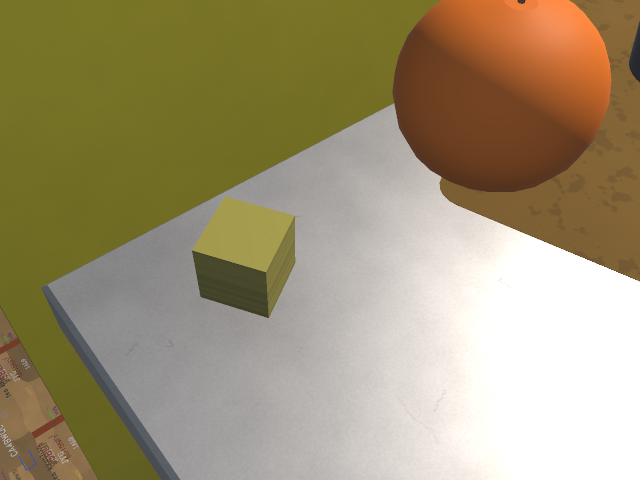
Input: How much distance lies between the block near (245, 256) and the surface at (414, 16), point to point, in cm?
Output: 39.9 centimetres
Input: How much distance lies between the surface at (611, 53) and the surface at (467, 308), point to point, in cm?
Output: 17.7 centimetres
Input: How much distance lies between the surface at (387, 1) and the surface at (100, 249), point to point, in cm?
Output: 28.1 centimetres
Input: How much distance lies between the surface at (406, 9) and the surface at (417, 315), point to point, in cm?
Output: 37.4 centimetres
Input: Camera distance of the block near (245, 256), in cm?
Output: 22.0 centimetres
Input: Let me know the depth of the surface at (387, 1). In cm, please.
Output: 52.8 centimetres
